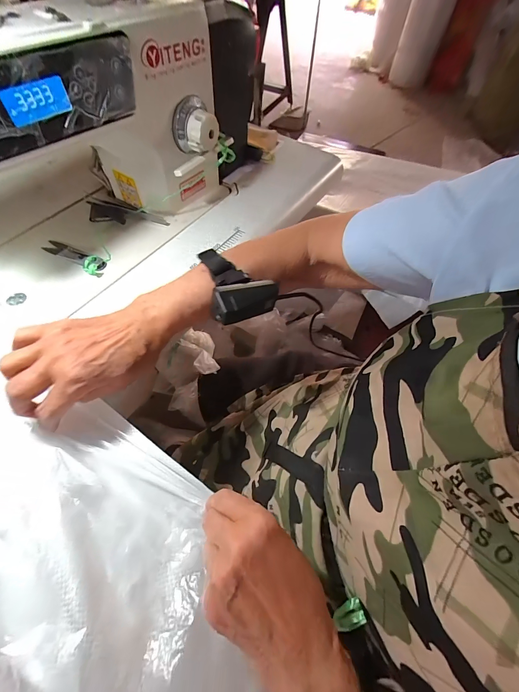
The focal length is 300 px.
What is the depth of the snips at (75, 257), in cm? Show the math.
Edges: (42, 247), (103, 271)
Actual size ≈ 8.9 cm
Size in the image = √((103 − 42)² + (271 − 247)²) = 66 px
Depth = focal length × actual size ÷ size in the image = 300 × 8.9 ÷ 66 = 40.5 cm
